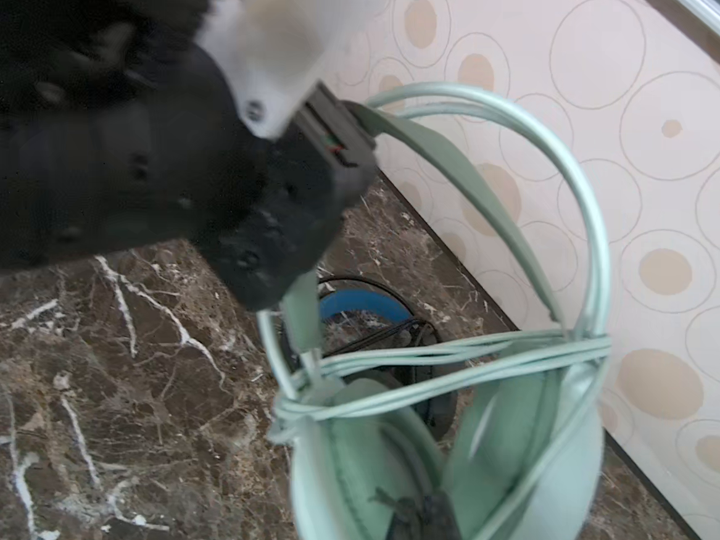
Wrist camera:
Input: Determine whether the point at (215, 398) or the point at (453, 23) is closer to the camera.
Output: the point at (215, 398)
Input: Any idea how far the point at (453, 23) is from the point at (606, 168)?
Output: ~269 millimeters
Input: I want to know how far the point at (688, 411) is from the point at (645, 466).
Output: ~122 millimeters
